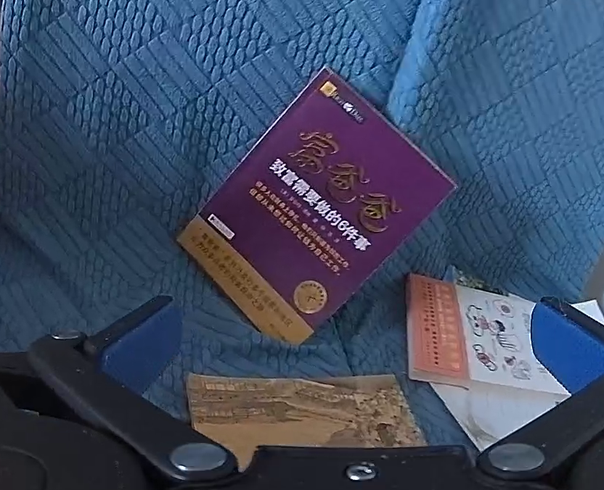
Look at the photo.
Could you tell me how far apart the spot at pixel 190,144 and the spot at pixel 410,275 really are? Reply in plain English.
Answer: approx 263 mm
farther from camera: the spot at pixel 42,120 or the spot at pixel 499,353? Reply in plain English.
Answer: The spot at pixel 499,353 lies farther out.
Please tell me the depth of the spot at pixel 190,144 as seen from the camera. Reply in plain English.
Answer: 487 mm or so.
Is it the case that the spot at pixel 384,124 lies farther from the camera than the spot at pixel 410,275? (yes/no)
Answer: No.
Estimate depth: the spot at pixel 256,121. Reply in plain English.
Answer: Maybe 483 mm.
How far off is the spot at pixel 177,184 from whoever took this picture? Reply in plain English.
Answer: About 506 mm.
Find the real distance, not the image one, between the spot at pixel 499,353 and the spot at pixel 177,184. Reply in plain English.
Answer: Best guess: 354 mm.
